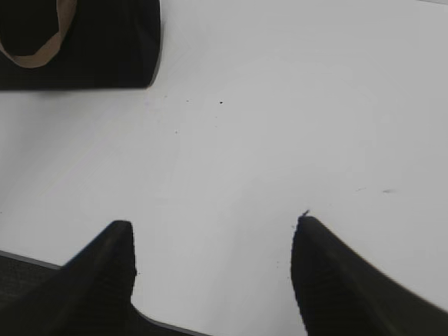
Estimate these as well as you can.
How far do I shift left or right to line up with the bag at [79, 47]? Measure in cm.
15.2 cm to the left

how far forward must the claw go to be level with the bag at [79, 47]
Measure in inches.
14.6 in

